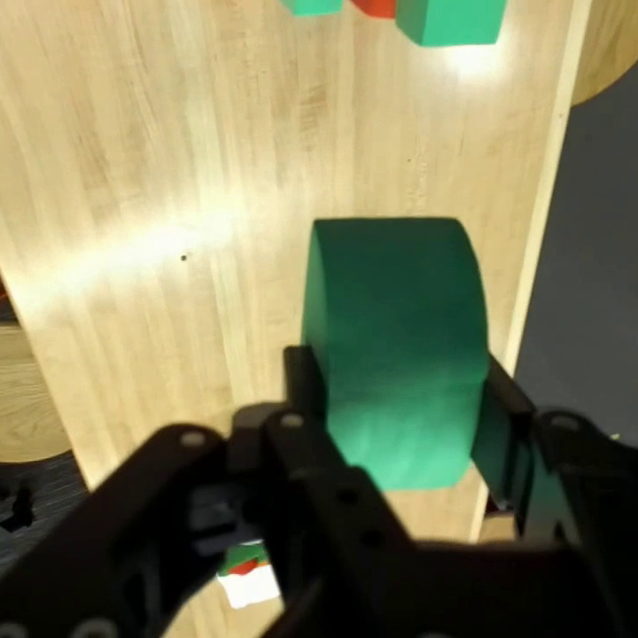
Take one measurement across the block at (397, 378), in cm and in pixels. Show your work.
True size: about 6.6 cm
Endpoints: (397, 218), (397, 490)
Size in the image = 490 - 218 = 272 px
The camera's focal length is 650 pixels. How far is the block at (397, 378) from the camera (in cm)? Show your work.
Depth = focal length * true size / size in the image = 650 * 6.6 / 272 = 15.8 cm
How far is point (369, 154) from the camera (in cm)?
66.0
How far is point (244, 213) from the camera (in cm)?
66.6
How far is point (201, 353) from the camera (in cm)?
76.5
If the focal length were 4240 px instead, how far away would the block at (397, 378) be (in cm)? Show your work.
Depth = focal length * true size / size in the image = 4240 * 6.6 / 272 = 102.9 cm
